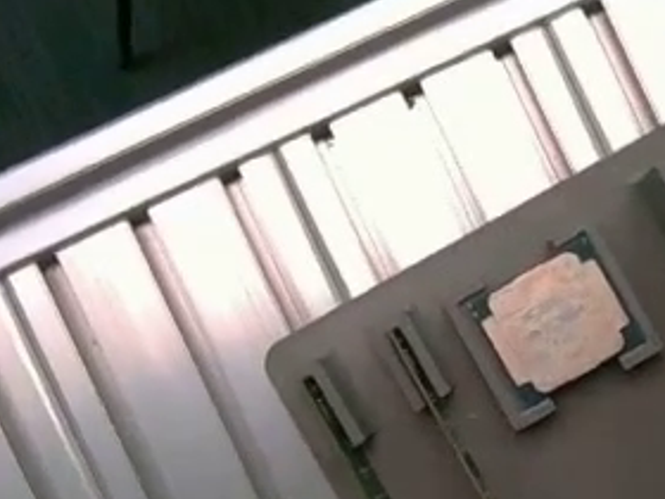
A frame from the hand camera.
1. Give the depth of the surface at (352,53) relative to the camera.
approximately 38.6cm
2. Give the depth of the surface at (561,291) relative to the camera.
approximately 34.2cm
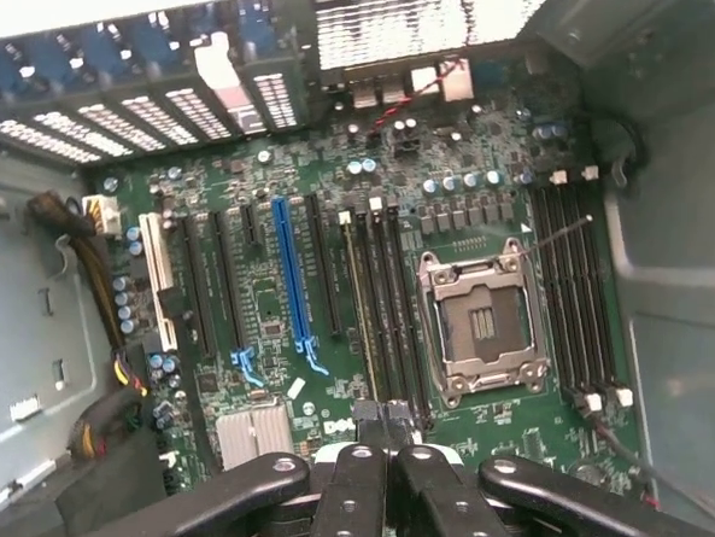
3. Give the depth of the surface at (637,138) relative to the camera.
approximately 26.9cm
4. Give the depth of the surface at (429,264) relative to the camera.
approximately 30.8cm
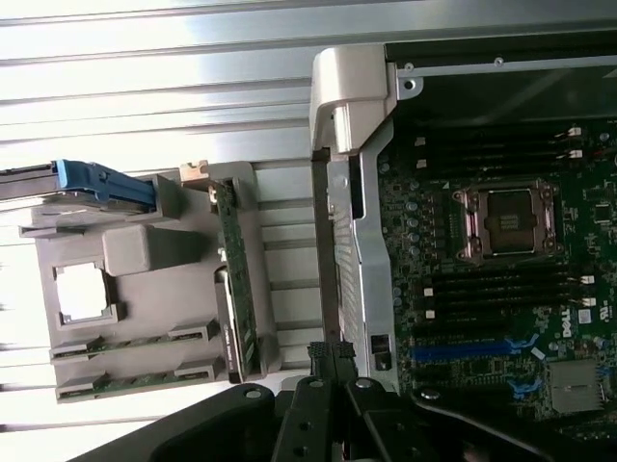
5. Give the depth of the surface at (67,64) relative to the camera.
approximately 37.2cm
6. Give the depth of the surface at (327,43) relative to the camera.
approximately 37.2cm
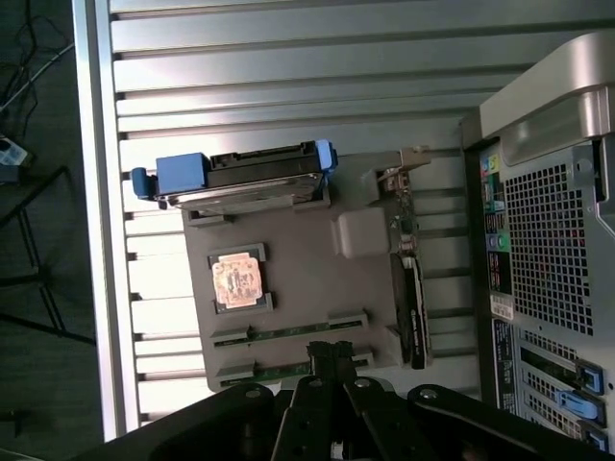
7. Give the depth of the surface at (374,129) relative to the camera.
approximately 37.3cm
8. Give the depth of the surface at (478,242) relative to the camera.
approximately 35.7cm
